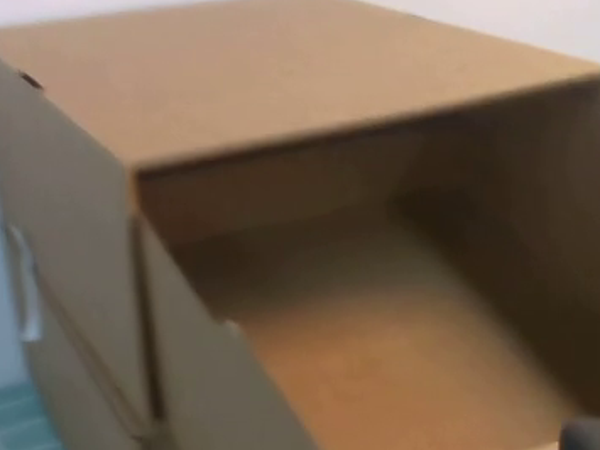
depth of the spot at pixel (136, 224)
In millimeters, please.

around 425 millimeters

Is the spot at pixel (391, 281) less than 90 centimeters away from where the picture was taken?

yes

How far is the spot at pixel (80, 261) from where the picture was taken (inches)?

around 20.8 inches

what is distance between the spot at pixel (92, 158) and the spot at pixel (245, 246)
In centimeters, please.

around 22.8 centimeters

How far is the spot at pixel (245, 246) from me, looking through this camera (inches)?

around 26.3 inches

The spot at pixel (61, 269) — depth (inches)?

around 22.5 inches

